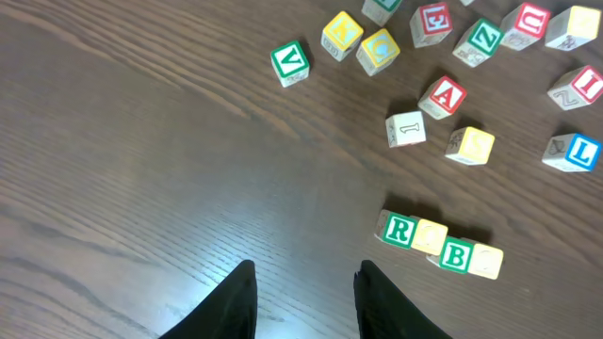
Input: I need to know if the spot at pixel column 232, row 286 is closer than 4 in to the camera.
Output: Yes
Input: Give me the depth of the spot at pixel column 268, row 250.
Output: 12.8 in
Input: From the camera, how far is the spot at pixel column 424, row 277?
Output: 12.9 in
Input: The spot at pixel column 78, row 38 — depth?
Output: 12.9 in
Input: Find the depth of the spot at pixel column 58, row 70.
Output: 12.9 in
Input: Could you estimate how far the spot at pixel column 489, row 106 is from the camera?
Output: 13.1 in
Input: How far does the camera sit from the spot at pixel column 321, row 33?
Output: 13.1 in
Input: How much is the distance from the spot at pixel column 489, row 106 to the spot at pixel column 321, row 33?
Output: 7.9 in
